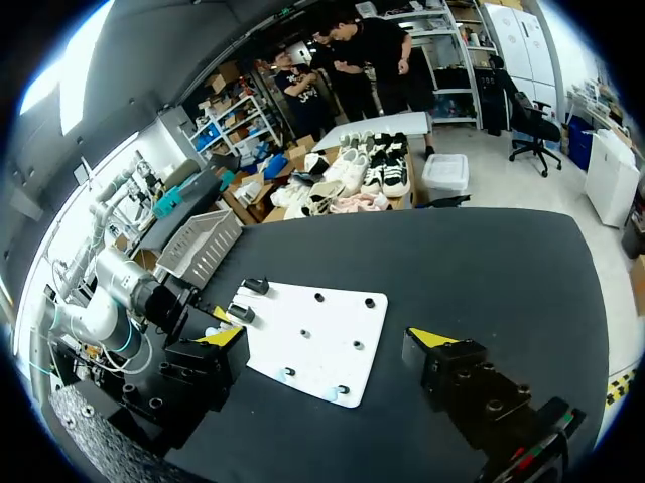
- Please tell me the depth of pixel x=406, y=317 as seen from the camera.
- The depth is 26 centimetres.
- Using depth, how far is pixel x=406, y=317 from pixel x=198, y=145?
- Roughly 544 centimetres.
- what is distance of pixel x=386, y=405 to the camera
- 19 centimetres.
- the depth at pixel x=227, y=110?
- About 284 centimetres from the camera.
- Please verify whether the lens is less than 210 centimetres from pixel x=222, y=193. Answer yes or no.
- yes
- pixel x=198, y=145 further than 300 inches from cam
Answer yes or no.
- no
